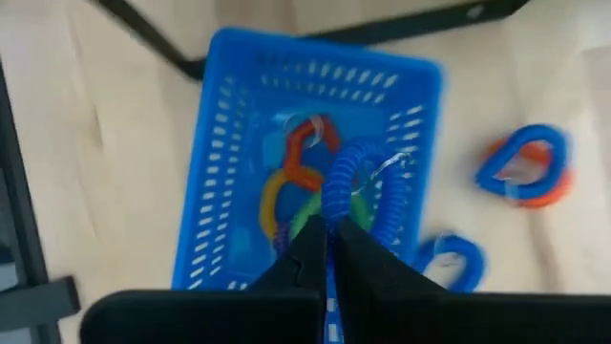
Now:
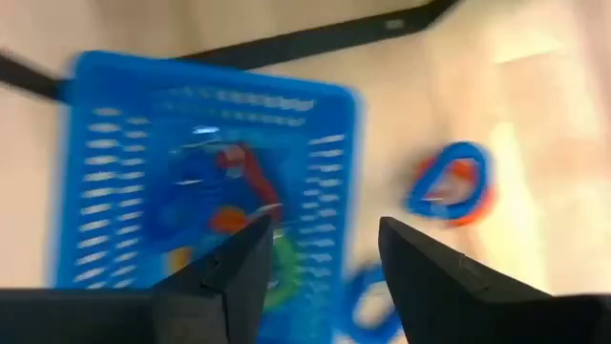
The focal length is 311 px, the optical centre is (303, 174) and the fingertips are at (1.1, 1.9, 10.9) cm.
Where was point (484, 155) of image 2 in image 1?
[562, 139]
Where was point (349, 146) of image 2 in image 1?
[432, 117]
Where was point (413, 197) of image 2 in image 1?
[483, 175]
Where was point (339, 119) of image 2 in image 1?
[423, 93]
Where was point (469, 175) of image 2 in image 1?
[542, 158]
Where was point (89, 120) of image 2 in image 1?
[218, 87]
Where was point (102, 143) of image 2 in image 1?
[223, 107]
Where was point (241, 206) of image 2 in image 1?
[319, 168]
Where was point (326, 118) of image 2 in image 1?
[409, 92]
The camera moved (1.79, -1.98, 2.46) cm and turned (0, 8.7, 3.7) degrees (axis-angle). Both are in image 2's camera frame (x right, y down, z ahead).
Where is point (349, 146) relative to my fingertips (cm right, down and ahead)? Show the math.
Same point in image 1: (432, 117)
Lens distortion: small
With the camera's turn undone = (432, 117) rotated by (0, -8.7, -3.7) degrees = (376, 113)
Shift in y = 113 - 146 = -33 px
Pixels from centre = 113 - 174 = -61 px
Depth = (focal length * move down - pixels from centre * move ahead) / shift = (311 * (-1.98) - (-61) * 2.46) / (-33) = (-615.78 - (-150.06)) / (-33) = -465.72 / (-33) = 14.1 cm
Right of the camera = (x - centre x) * depth / focal length = (349 - 303) * 14.1 / 311 = 2.1 cm
Down from the camera = (y - centre y) * depth / focal length = (146 - 174) * 14.1 / 311 = -1.3 cm
From the fingertips = (right, down, depth) - fingertips = (2.1, -1.3, 14.1) - (1.1, 1.9, 10.9) = (1.0, -3.2, 3.2) cm
Between the fingers? no
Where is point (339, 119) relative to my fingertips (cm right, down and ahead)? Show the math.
Same point in image 1: (423, 93)
Lens distortion: small
With the camera's turn undone = (423, 93) rotated by (0, -8.7, -3.7) degrees = (366, 91)
Shift in y = 91 - 119 = -28 px
Pixels from centre = 91 - 174 = -83 px
Depth = (focal length * move down - pixels from centre * move ahead) / shift = (311 * (-1.98) - (-83) * 2.46) / (-28) = (-615.78 - (-204.18)) / (-28) = -411.6 / (-28) = 14.7 cm
Right of the camera = (x - centre x) * depth / focal length = (339 - 303) * 14.7 / 311 = 1.7 cm
Down from the camera = (y - centre y) * depth / focal length = (119 - 174) * 14.7 / 311 = -2.6 cm
From the fingertips = (right, down, depth) - fingertips = (1.7, -2.6, 14.7) - (1.1, 1.9, 10.9) = (0.6, -4.5, 3.8) cm
Between the fingers? no
